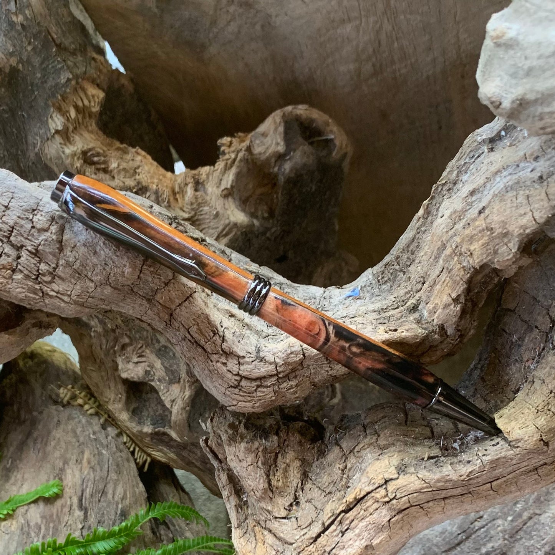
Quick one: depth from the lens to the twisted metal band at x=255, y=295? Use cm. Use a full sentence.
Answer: The twisted metal band at x=255, y=295 appears at a camera distance of 18.5 cm.
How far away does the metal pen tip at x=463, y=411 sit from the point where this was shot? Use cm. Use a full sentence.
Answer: The depth of the metal pen tip at x=463, y=411 is 19.0 cm.
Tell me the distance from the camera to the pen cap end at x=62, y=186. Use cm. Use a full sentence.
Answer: Looking through the camera, the pen cap end at x=62, y=186 is about 18.3 cm away.
